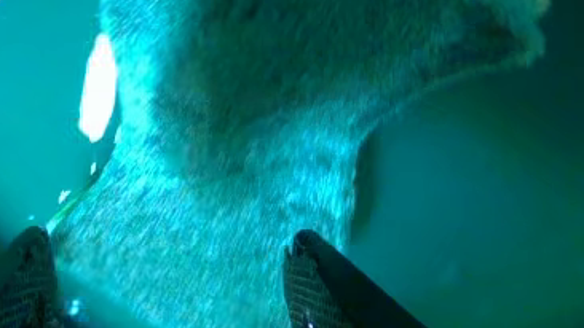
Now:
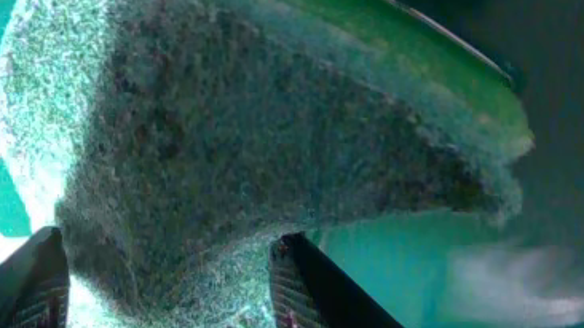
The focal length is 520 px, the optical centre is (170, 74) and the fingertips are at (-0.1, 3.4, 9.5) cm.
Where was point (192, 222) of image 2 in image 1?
[263, 79]
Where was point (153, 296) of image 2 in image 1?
[221, 156]
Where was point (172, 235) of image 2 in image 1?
[245, 92]
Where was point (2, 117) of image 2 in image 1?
[109, 0]
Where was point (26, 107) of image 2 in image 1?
out of view
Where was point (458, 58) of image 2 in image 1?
out of view
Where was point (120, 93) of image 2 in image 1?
out of view
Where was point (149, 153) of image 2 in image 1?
[232, 15]
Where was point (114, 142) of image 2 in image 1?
[204, 8]
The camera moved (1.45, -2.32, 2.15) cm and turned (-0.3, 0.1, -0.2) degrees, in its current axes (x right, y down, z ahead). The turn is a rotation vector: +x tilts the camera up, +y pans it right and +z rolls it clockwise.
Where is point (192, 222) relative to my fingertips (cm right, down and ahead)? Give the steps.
Match in image 1: (263, 79)
Lens distortion: small
Without the rotation = (263, 79) rotated by (0.3, -0.1, 0.2) degrees = (262, 77)
Shift in y = 77 - 222 = -145 px
Pixels from centre = 77 - 74 = 3 px
Depth = (focal length × move down - pixels from centre × move ahead) / shift = (520 × (-2.32) - 3 × 2.15) / (-145) = (-1206.4 - 6.45) / (-145) = -1212.85 / (-145) = 8.4 cm
Right of the camera = (x - centre x) × depth / focal length = (192 - 170) × 8.4 / 520 = 0.4 cm
Down from the camera = (y - centre y) × depth / focal length = (222 - 74) × 8.4 / 520 = 2.4 cm
Offset = (right, down, depth) - fingertips = (0.4, 2.4, 8.4) - (-0.1, 3.4, 9.5) = (0.5, -1.0, -1.1) cm
Between the fingers? maybe
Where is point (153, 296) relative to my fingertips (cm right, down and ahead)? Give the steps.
Match in image 1: (221, 156)
Lens distortion: small
Without the rotation = (221, 156) rotated by (0.3, -0.1, 0.2) degrees = (220, 153)
Shift in y = 153 - 296 = -143 px
Pixels from centre = 153 - 74 = 79 px
Depth = (focal length × move down - pixels from centre × move ahead) / shift = (520 × (-2.32) - 79 × 2.15) / (-143) = (-1206.4 - 169.85) / (-143) = -1376.25 / (-143) = 9.6 cm
Right of the camera = (x - centre x) × depth / focal length = (153 - 170) × 9.6 / 520 = -0.3 cm
Down from the camera = (y - centre y) × depth / focal length = (296 - 74) × 9.6 / 520 = 4.1 cm
Offset = (right, down, depth) - fingertips = (-0.3, 4.1, 9.6) - (-0.1, 3.4, 9.5) = (-0.2, 0.7, 0.1) cm
Between the fingers? yes
